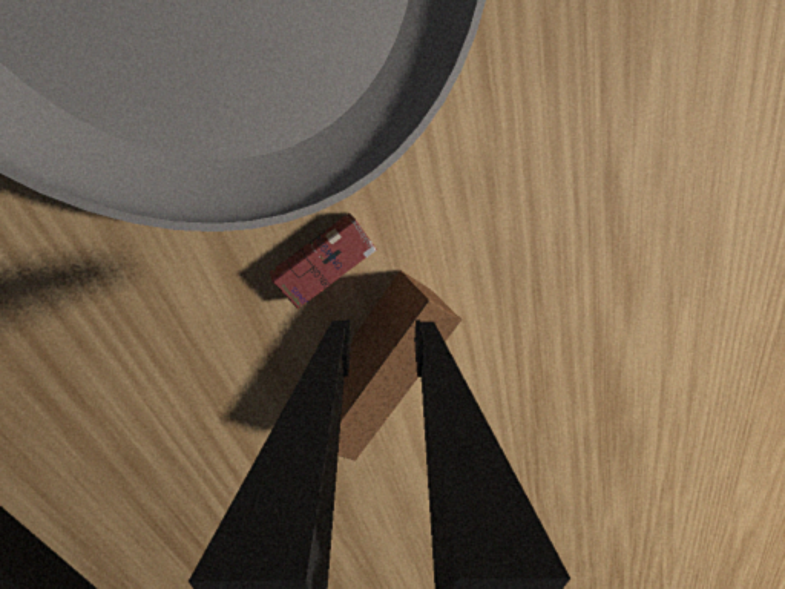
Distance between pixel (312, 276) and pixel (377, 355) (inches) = 2.1 inches
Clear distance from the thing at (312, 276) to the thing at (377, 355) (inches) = 1.0 inches
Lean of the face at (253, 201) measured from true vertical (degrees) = 51°
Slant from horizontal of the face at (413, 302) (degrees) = 90°
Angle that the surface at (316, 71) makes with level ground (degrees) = 0°
